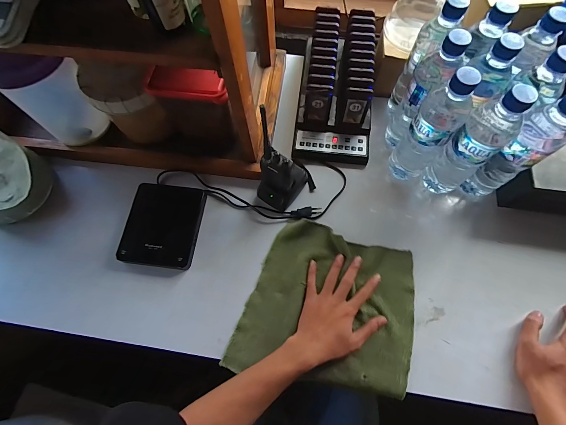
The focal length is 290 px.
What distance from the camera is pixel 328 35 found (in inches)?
21.98

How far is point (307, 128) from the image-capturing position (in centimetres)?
57.6

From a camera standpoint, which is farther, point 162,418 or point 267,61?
point 267,61

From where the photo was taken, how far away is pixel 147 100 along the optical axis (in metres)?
0.471

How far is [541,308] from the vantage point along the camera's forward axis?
1.553 feet

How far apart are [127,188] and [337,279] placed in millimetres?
407

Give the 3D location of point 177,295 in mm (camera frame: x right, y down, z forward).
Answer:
(-178, 141, 491)

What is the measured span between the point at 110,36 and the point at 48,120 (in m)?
0.224

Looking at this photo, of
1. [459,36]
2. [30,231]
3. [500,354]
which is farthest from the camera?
[30,231]

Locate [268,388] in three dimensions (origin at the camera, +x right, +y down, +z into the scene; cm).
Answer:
(-1.9, 23.7, 39.2)

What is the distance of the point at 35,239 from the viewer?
51.7 centimetres

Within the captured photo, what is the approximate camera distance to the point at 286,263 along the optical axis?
1.635 feet

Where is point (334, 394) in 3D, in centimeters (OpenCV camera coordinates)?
(12.2, 43.3, 69.4)

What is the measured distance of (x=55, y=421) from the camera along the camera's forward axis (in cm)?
55.8

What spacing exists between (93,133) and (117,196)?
134 mm

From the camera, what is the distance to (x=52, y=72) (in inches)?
16.82

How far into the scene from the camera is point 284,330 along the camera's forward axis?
0.458 m

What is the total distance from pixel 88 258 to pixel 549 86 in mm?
743

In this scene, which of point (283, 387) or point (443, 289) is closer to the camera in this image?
point (283, 387)

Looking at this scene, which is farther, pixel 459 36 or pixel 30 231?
pixel 30 231

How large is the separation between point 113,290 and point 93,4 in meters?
0.417

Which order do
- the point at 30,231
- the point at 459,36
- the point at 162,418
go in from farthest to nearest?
the point at 30,231 → the point at 459,36 → the point at 162,418

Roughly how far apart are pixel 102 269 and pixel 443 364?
573 millimetres
